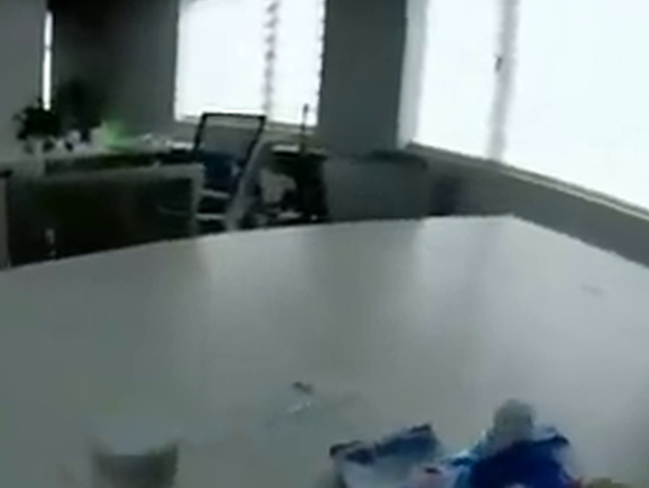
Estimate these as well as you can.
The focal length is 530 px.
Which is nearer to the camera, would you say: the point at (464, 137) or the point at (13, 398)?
point at (13, 398)
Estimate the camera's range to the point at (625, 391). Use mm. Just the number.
548
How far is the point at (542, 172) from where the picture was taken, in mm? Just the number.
2284
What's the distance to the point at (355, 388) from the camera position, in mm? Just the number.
511
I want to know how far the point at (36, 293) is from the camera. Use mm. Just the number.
692
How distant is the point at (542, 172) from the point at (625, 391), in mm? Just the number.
1914
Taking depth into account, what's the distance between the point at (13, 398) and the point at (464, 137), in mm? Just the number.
2454
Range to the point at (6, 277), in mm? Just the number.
754
